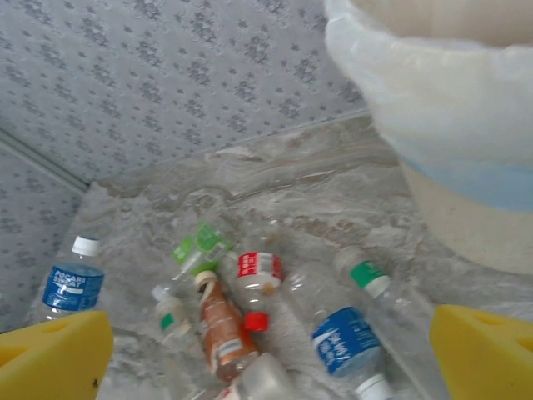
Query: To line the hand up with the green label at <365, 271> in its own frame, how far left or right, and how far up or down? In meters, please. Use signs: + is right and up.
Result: (0.111, -0.159)
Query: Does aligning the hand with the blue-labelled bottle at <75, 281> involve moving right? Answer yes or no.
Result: No
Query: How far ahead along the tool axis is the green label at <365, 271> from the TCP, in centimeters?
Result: 23.1
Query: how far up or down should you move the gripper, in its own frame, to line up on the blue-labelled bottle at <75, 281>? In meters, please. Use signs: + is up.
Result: -0.191
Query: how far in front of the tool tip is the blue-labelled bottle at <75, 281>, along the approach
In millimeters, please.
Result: 253
